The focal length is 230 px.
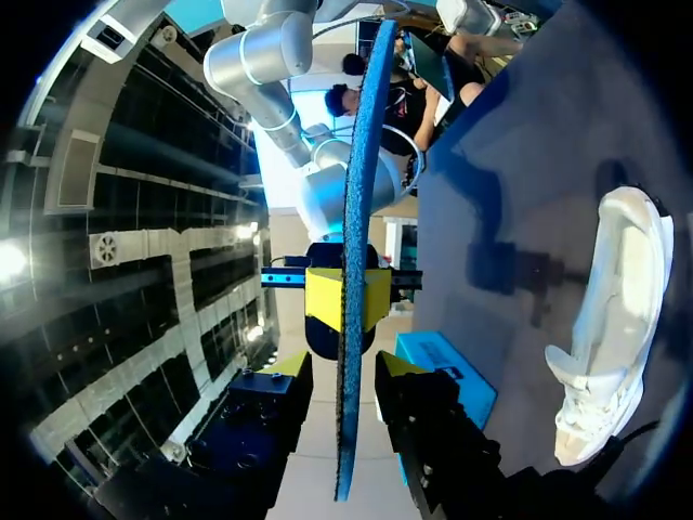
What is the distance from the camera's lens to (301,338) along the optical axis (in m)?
2.592

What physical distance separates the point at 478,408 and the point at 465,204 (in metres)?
0.483

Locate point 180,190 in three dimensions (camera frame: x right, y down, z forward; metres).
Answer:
(-3.818, -1.749, 4.122)

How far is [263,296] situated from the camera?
8.298 metres

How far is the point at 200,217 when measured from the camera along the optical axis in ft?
16.348

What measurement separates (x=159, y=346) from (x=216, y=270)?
2.833m

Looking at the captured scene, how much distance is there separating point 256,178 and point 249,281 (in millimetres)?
3535

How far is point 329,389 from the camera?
2.209 metres

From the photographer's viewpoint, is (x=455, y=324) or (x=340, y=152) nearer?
(x=340, y=152)

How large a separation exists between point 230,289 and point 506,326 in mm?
7322

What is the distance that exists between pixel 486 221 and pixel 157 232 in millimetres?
5356

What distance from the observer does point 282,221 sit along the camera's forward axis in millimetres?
2256

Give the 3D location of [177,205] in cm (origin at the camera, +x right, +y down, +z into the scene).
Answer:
(-384.4, -137.9, 410.9)

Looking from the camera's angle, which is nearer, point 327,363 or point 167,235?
point 327,363

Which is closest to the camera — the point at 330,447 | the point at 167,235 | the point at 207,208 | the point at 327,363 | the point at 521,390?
the point at 521,390

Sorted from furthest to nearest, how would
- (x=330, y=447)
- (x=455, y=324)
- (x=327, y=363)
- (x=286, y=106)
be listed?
(x=327, y=363) → (x=330, y=447) → (x=455, y=324) → (x=286, y=106)

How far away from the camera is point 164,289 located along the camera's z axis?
386.9cm

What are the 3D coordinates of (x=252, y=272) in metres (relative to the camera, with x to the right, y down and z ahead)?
(-3.251, 0.254, 7.697)

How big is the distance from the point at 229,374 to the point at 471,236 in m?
7.795

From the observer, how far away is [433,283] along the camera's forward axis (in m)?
0.753

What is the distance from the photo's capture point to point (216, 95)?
430.7cm

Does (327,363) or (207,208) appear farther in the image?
(207,208)

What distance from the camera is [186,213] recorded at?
445.9 cm
